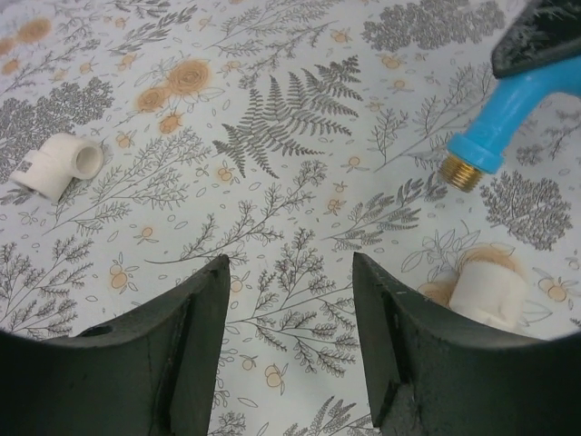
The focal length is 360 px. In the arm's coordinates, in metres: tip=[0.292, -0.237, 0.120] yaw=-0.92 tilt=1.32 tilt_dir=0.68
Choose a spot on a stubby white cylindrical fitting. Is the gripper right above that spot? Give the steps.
Stubby white cylindrical fitting: pixel (487, 293)
Where the gripper would land: (311, 315)
Gap right in the picture ≈ 0.107 m
Gap up in the picture ≈ 0.003 m
Picture right, in the arm's axes = (cos(yaw), sin(yaw)) = (cos(-0.92), sin(-0.92)) = (0.606, -0.796)
Picture up, in the arm's axes = (-sin(yaw), cos(yaw)) = (0.796, 0.606)
Move = gap right × picture right + gap up × picture up = 0.107 × (0.606, -0.796) + 0.003 × (0.796, 0.606) = (0.067, -0.083) m
New position = tip + move = (0.292, -0.237) + (0.067, -0.083) = (0.359, -0.320) m
Distance to move = √(0.067² + (-0.083)²) = 0.107 m
Lined up (within 0.02 m)? 0.107 ≥ 0.02, so no
